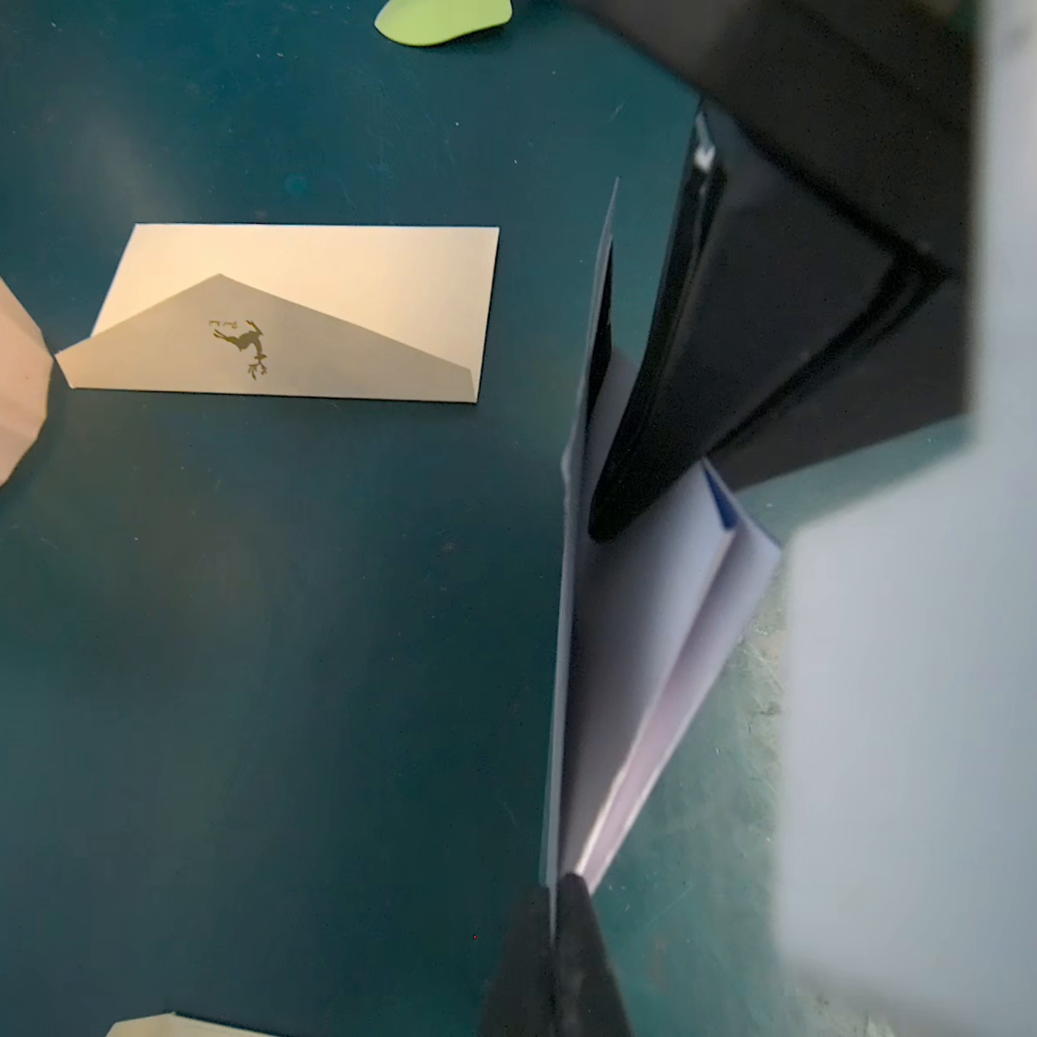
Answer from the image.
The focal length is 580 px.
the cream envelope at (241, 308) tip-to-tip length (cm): 21.1
